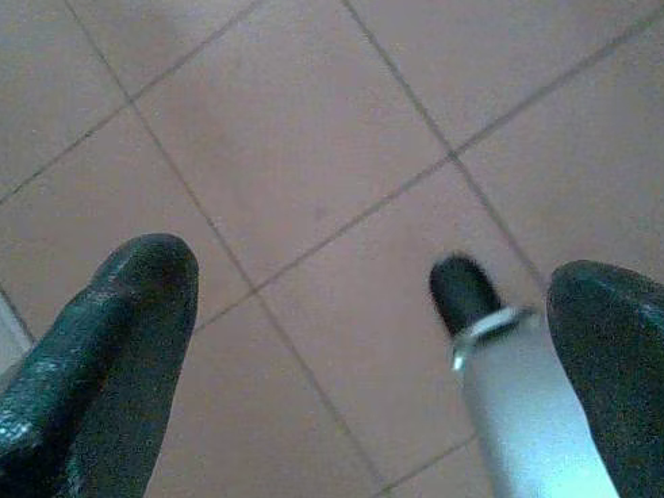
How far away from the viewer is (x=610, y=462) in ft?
0.273

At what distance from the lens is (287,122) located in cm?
68.4

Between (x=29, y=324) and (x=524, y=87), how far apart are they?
28.31 inches

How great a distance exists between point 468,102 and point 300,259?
277mm

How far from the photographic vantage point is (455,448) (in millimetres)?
694

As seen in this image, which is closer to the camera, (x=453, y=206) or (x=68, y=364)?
(x=68, y=364)

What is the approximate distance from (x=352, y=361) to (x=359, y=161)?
0.812 feet

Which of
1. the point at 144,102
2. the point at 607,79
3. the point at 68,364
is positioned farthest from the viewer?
the point at 144,102

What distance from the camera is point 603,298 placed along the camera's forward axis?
83 millimetres

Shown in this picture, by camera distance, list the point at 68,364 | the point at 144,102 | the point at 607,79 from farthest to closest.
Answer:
the point at 144,102 → the point at 607,79 → the point at 68,364

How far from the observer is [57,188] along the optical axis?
75.4 centimetres

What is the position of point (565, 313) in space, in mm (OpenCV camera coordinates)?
(41, 11, 95)

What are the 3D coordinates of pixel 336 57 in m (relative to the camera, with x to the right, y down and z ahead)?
(0.005, -0.234, 0.669)

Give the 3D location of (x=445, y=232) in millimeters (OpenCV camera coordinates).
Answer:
(135, -20, 655)

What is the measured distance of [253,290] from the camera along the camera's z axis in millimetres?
712

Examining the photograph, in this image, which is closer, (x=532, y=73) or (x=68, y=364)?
(x=68, y=364)

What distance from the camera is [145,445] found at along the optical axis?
78mm

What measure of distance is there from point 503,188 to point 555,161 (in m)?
0.065

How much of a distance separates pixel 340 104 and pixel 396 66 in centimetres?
8.2

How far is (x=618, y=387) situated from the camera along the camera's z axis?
3.13 inches

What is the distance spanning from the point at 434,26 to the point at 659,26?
25.0 centimetres

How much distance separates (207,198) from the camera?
0.711m
